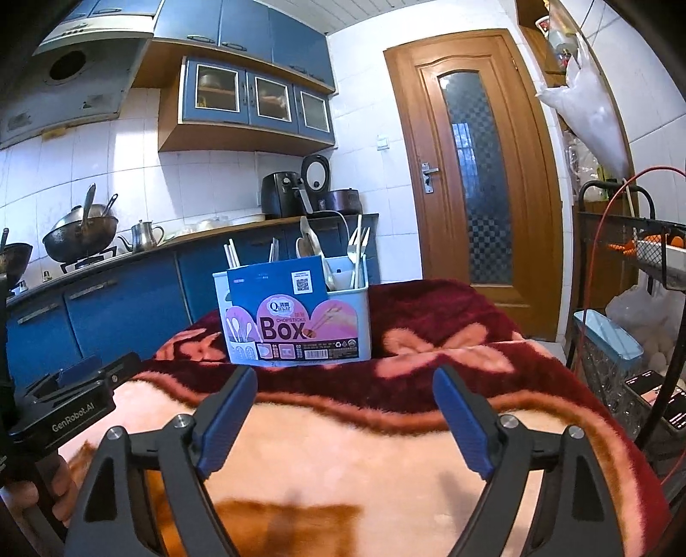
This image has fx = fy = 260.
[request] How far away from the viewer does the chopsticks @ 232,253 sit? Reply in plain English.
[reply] Estimated at 14.0 inches.
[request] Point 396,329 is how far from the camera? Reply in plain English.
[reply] The depth is 13.8 inches.
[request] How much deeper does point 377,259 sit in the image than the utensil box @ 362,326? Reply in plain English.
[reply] It's 55.0 inches deeper.
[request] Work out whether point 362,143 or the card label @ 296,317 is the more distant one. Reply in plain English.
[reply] The more distant is point 362,143.
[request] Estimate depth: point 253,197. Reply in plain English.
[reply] Estimated at 56.9 inches.
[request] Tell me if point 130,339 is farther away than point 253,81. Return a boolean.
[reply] false
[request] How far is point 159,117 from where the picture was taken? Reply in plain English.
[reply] Depth: 33.4 inches.
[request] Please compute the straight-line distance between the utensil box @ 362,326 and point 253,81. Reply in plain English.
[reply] Best guess: 57.0 inches.
